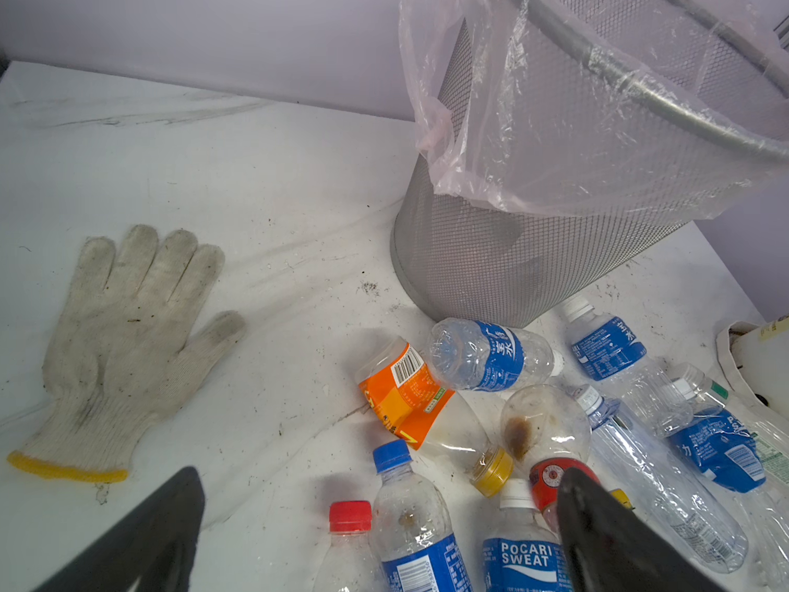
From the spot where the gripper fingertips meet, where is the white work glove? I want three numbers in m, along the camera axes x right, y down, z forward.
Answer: (-0.216, -0.008, 0.213)
